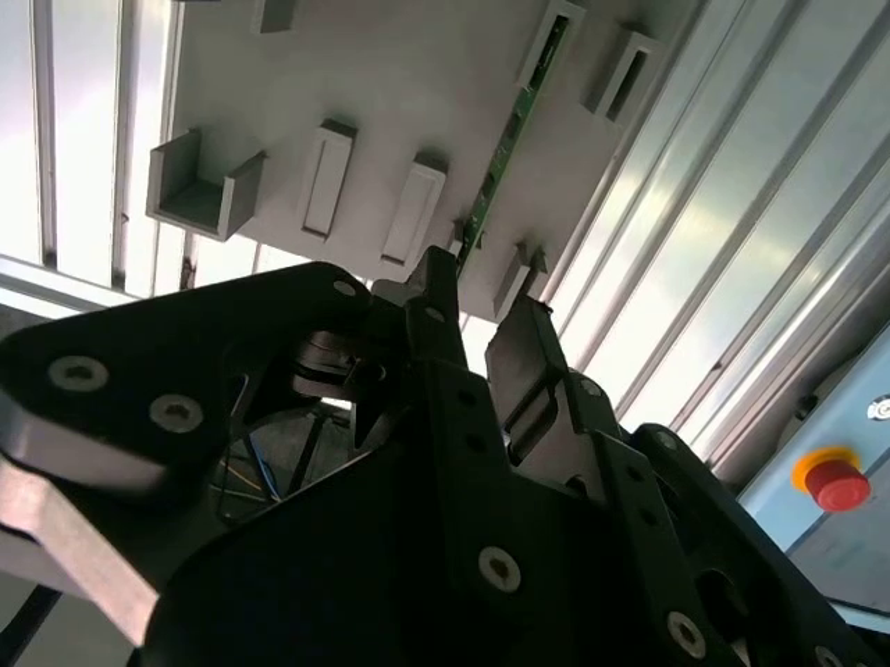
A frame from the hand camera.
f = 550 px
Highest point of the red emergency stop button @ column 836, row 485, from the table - 0.063 metres.
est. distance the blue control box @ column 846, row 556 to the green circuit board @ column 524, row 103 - 0.362 metres.
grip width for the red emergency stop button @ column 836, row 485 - 0.030 metres.
